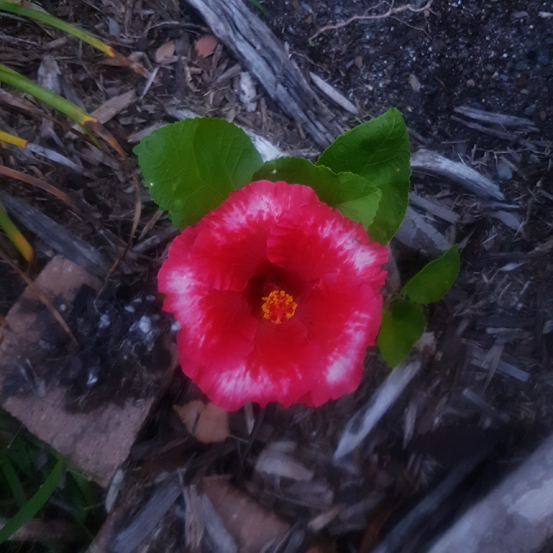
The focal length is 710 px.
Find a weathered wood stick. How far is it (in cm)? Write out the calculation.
Position in the image: (455, 173)
Edge pixels: (410, 156), (504, 195)
Size in the image = sqrt((504 - 410)^2 + (195 - 156)^2) = 102 px
Actual size: about 7.4 cm
Distance from the camera = focal length * actual size / size in the image = 710 * 7.4 / 102 = 51.5 cm
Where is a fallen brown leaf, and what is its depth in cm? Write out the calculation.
Position in the image: (205, 421)
Edge pixels: (174, 405), (229, 434)
Size in the image = sqrt((229 - 174)^2 + (434 - 405)^2) = 62 px
Actual size: about 4.4 cm
Distance from the camera = focal length * actual size / size in the image = 710 * 4.4 / 62 = 50.4 cm
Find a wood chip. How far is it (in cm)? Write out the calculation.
Position in the image: (376, 406)
Edge pixels: (334, 457), (416, 359)
Size in the image = sqrt((416 - 334)^2 + (457 - 359)^2) = 128 px
Actual size: about 9.2 cm
Distance from the camera = focal length * actual size / size in the image = 710 * 9.2 / 128 = 51.0 cm
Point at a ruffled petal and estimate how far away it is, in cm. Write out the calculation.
Position in the image: (205, 311)
Edge pixels: (170, 248), (234, 362)
Size in the image = sqrt((234 - 170)^2 + (362 - 248)^2) = 131 px
Actual size: about 7.5 cm
Distance from the camera = focal length * actual size / size in the image = 710 * 7.5 / 131 = 40.6 cm
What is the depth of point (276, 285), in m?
0.440
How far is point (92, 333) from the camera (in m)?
0.474
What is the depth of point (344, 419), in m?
0.514
